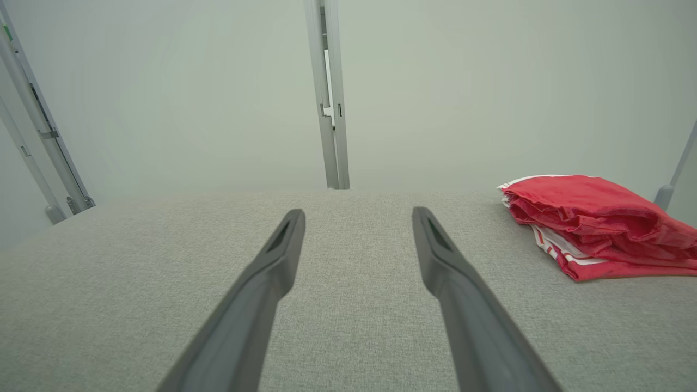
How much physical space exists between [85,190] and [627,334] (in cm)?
155.6

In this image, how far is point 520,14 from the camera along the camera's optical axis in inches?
24.39

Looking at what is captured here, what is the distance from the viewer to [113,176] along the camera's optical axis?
3.284ft

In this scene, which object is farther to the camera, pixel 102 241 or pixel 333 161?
pixel 333 161

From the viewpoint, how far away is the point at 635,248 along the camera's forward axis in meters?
0.28

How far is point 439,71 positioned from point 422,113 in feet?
0.37

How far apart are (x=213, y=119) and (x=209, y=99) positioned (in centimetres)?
6.0

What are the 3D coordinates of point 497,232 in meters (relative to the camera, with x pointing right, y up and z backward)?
(0.200, -0.050, -0.360)

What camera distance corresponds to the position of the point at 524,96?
27.23 inches

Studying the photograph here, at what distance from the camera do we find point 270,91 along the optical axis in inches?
31.05

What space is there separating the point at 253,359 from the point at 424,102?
30.10 inches

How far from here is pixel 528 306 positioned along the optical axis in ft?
0.82

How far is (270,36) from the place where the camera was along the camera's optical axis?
0.73 metres

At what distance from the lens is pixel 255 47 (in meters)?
0.74

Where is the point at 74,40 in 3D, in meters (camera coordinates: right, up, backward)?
(-0.879, 0.496, -0.800)

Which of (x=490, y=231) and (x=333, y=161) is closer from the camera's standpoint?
(x=490, y=231)

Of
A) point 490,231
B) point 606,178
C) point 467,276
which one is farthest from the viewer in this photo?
point 606,178
